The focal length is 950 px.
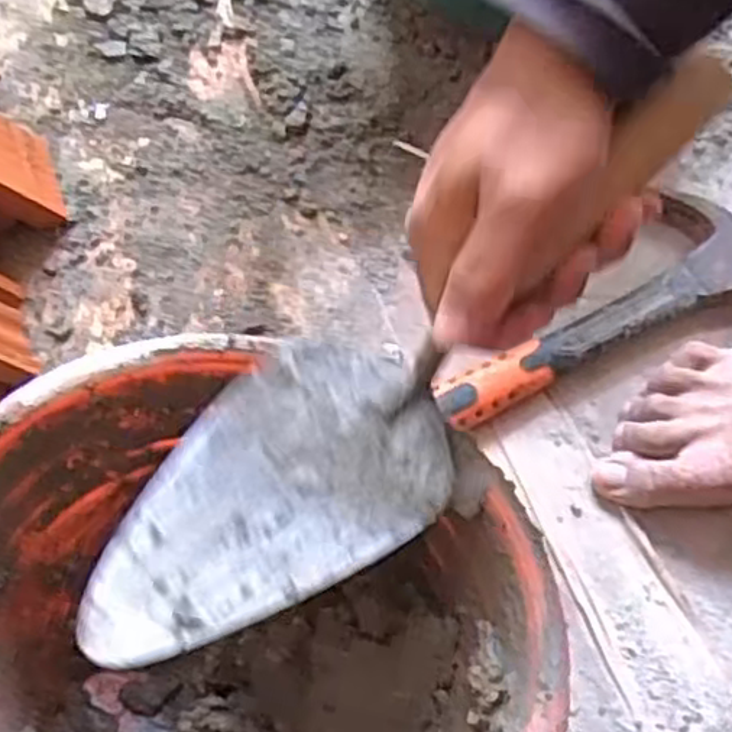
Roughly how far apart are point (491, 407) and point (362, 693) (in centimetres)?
17.9

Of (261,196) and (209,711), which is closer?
(209,711)

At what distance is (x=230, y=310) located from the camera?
0.56 meters

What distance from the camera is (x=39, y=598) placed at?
417mm

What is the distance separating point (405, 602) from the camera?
404 mm

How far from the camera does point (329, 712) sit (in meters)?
0.40

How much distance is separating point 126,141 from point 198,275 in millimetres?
108

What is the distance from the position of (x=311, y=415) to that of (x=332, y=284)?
21.1cm

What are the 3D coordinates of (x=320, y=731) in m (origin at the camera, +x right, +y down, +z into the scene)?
(-0.020, 0.157, 0.404)

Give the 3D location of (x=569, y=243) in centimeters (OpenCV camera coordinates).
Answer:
(7.6, -4.6, 35.8)

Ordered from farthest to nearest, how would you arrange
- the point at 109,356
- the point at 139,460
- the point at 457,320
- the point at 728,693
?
1. the point at 728,693
2. the point at 139,460
3. the point at 109,356
4. the point at 457,320

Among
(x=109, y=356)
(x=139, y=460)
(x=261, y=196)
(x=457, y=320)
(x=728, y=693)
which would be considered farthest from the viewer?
(x=261, y=196)

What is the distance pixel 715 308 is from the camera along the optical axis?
54.7cm

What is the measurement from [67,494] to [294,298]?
20.3 centimetres

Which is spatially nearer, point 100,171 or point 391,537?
point 391,537

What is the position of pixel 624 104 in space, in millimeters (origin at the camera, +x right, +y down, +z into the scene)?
(92, -93, 343)

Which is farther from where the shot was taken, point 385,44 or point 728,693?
point 385,44

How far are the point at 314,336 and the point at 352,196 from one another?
0.10m

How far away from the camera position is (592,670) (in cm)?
48.6

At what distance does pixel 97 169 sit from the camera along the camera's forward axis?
594 mm

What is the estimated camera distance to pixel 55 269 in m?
0.56

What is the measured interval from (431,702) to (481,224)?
20.7 cm

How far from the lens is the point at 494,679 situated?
35.4 cm
